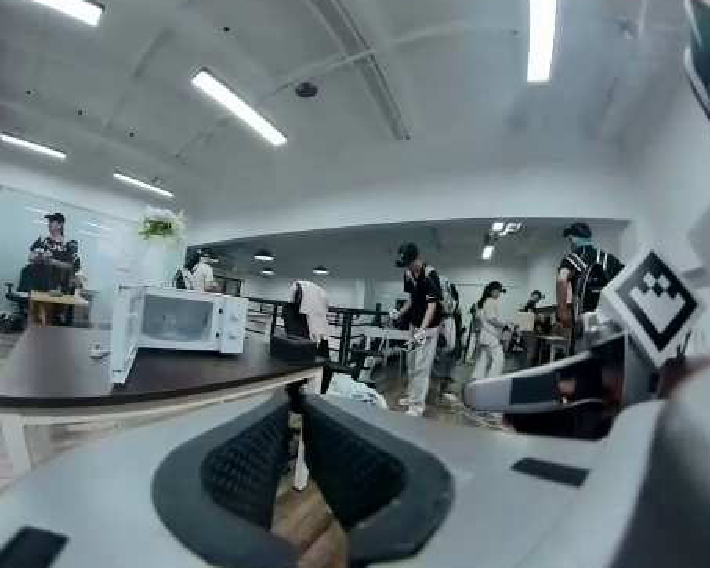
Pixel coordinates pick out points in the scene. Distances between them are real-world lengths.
How far is point column 309, row 258 located from point column 242, row 389? Roughly is fine.
Answer: 488 centimetres
How far would I have to move to get from point column 456, row 218 to point column 441, row 212 in a straight line? Roughly is fine.
Answer: 21 centimetres
What distance separates point column 119, row 193 from the camera? Roughly is fine.
Answer: 328 centimetres
what is distance of point column 309, row 258 to the camera
Roughly is fine.
Answer: 541 centimetres
Could you tell me how far apart point column 107, row 200 and point column 119, row 193 really are? Roughly is fine.
Answer: 31 centimetres
